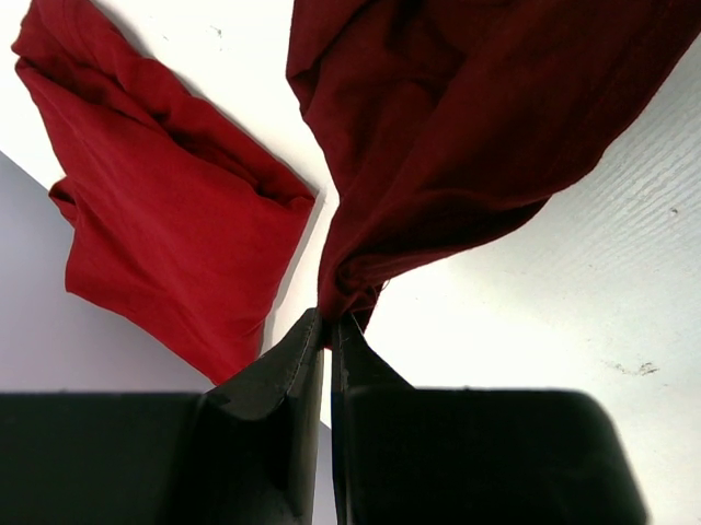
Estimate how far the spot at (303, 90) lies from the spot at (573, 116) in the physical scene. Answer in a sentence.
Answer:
The spot at (303, 90) lies at a distance from the spot at (573, 116) of about 116 mm.
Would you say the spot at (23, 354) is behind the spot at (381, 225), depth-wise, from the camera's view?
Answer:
yes
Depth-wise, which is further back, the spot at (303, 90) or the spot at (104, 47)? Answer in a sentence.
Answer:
As for the spot at (303, 90) and the spot at (104, 47), the farther away is the spot at (104, 47).
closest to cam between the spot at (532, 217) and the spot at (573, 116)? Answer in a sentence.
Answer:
Of the spot at (532, 217) and the spot at (573, 116), the shallower in depth is the spot at (573, 116).
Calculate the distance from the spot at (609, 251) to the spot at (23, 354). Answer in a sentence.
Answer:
A straight line from the spot at (609, 251) to the spot at (23, 354) would be 494 mm long.
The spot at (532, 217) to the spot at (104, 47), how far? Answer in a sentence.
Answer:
A straight line from the spot at (532, 217) to the spot at (104, 47) would be 261 mm long.
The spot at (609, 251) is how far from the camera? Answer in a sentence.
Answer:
Relative to the camera, the spot at (609, 251) sits at a depth of 182 mm.
